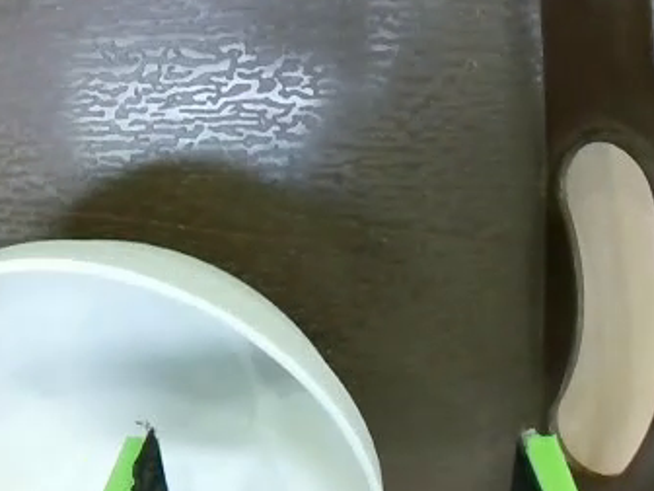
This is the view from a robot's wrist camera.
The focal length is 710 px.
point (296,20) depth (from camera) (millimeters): 146
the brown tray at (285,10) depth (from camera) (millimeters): 146
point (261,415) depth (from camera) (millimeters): 162
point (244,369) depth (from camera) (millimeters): 161
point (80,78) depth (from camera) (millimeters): 152
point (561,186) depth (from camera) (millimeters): 154
